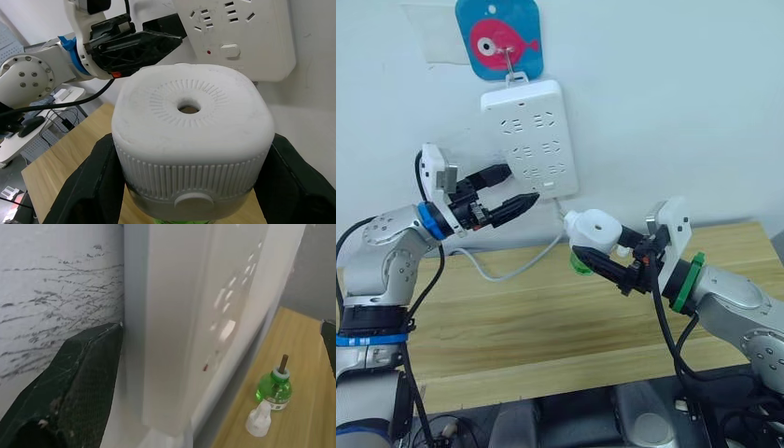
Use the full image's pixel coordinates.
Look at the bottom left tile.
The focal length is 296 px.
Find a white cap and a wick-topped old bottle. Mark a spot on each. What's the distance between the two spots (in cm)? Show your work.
White cap: pixel (257, 420), depth ≈ 32.0 cm
Wick-topped old bottle: pixel (274, 388), depth ≈ 35.7 cm
Offset in the image plane ≈ 3.7 cm
Depth offset = 35.7 - 32.0 = 3.7 cm
Straight-line distance = √(offset in the image plane² + depth offset²) = √(3.7² + 3.7²) = 5.2 cm
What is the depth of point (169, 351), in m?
0.10
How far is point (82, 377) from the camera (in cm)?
6.7
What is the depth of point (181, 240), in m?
0.08
